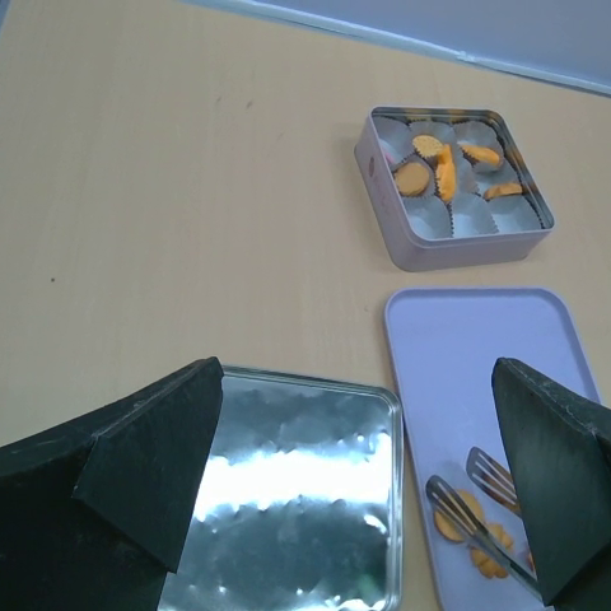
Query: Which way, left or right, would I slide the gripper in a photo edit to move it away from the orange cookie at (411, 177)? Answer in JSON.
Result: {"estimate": "left"}
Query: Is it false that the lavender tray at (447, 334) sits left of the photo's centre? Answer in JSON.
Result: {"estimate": "yes"}
